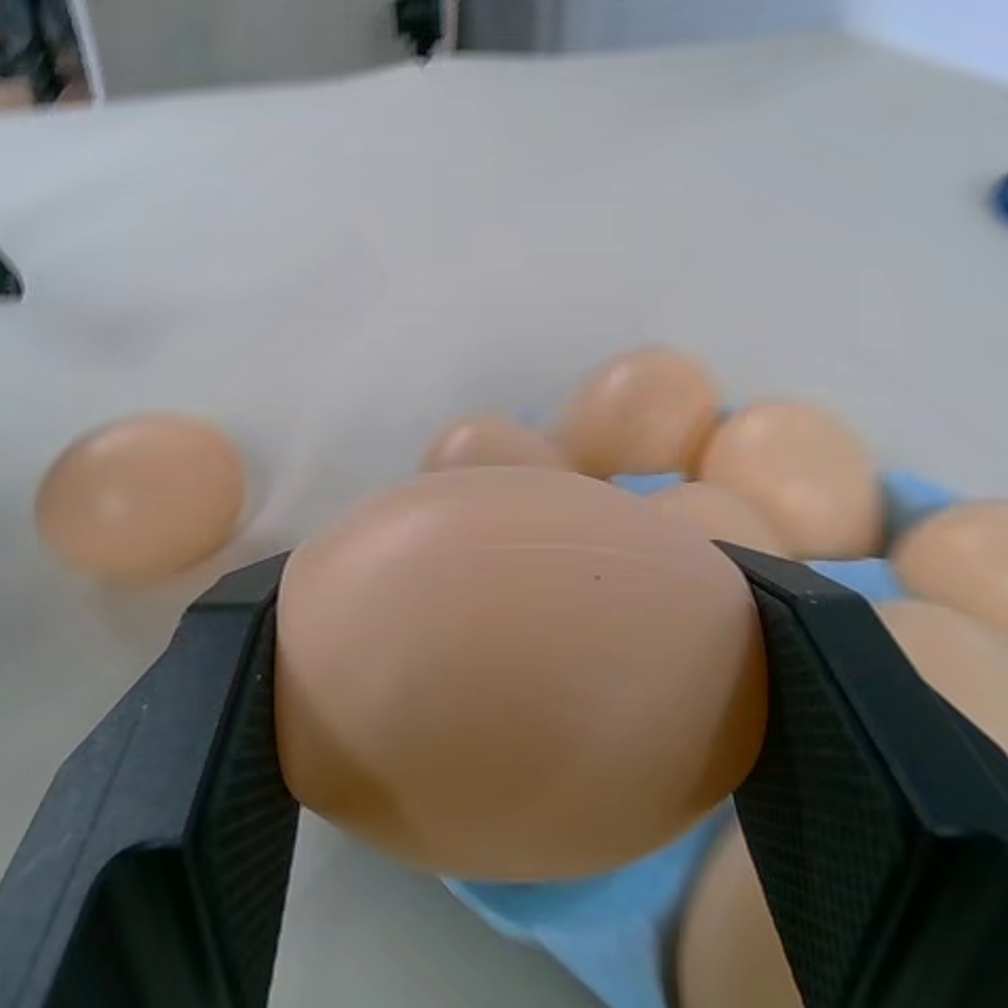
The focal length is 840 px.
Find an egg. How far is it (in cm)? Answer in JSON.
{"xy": [521, 675], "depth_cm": 7.0}
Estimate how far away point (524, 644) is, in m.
0.071
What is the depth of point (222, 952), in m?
0.063
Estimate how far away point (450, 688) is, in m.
0.070
